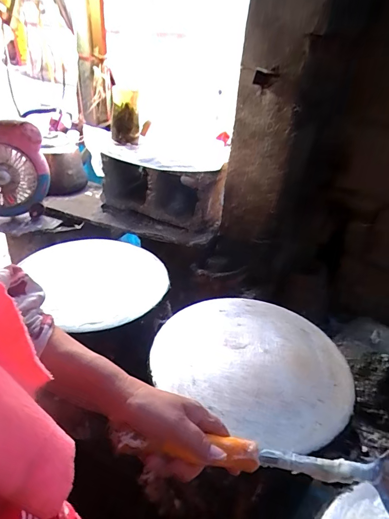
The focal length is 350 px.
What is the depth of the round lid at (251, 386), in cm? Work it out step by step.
Edges: (172, 316), (345, 425)
Physical span ~ 40.3 cm
Span in the image = sqrt((345 - 172)**2 + (425 - 316)**2) = 204 px
Distance from the camera = focal length * physical span / span in the image = 350 * 40.3 / 204 = 69.1 cm
